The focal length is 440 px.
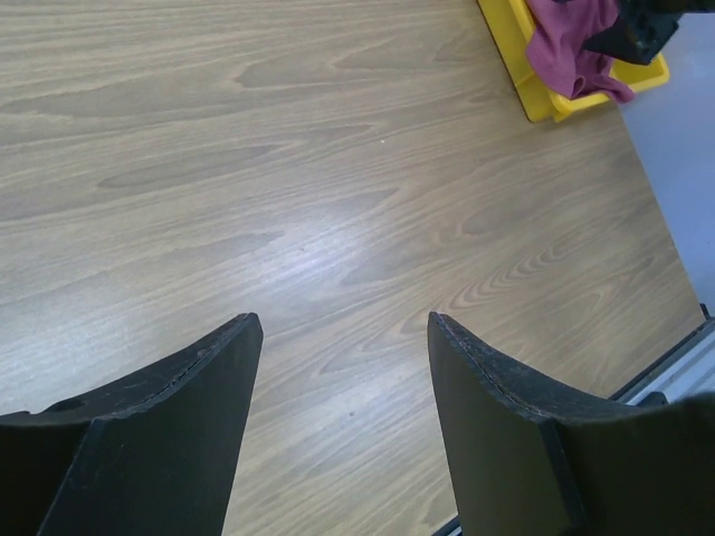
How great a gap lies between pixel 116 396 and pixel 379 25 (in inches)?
20.42

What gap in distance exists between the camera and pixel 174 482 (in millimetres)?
84

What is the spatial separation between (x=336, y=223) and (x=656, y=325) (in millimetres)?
480

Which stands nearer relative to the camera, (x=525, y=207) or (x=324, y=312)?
(x=324, y=312)

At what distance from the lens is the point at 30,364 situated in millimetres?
307

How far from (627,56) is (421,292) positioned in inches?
14.10

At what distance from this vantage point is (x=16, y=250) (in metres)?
0.315

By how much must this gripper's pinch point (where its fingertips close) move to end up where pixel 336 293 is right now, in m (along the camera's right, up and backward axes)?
(-0.017, -0.002, -0.263)

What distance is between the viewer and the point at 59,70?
34.8 cm

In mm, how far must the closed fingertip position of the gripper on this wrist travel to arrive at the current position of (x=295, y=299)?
251

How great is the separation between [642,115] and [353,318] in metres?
0.582

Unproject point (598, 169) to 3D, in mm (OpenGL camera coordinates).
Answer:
(333, 147, -607)

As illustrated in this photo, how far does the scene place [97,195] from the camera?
343 mm

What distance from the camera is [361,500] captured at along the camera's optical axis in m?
0.386

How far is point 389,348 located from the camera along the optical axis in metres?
0.424

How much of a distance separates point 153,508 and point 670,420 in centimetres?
8.0

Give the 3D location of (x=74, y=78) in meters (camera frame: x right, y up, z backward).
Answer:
(-0.233, 0.159, -0.352)

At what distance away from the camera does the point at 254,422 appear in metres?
0.361

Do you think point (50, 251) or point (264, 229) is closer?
point (50, 251)

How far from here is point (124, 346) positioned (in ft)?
1.092

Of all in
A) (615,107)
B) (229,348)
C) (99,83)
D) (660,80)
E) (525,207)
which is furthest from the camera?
(615,107)

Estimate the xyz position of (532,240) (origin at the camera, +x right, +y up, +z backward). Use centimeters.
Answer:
(20.8, 4.1, -52.9)

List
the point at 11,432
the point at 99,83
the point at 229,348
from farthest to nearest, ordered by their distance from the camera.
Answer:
the point at 99,83, the point at 229,348, the point at 11,432

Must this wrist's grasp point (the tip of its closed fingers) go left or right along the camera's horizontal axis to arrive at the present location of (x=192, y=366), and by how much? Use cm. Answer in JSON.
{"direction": "left", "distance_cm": 3.1}

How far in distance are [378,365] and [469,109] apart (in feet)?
1.073

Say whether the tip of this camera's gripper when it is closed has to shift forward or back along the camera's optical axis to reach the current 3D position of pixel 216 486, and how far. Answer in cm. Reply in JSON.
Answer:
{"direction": "back", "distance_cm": 4.3}

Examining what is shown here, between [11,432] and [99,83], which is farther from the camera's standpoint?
[99,83]
